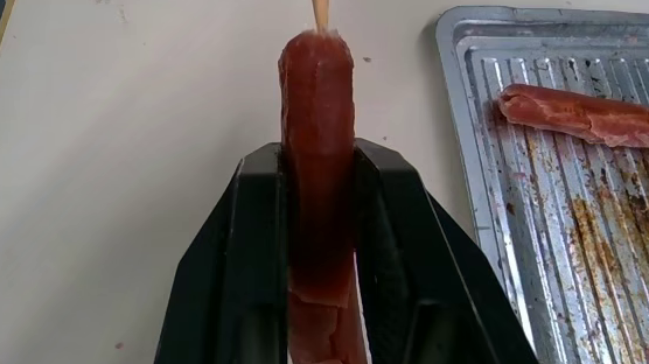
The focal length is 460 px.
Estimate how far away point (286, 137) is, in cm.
8.8
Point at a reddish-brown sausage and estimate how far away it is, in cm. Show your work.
Location: (600, 121)
Endpoints: (584, 139), (591, 97)
Span in the image = sqrt((591 - 584)^2 + (139 - 97)^2) = 43 px
True span: about 1.7 cm
Distance from the camera = focal length * true span / span in the image = 460 * 1.7 / 43 = 18.2 cm
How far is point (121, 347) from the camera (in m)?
0.150
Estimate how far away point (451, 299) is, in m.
0.058
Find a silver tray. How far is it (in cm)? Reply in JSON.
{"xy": [574, 216], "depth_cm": 18.5}
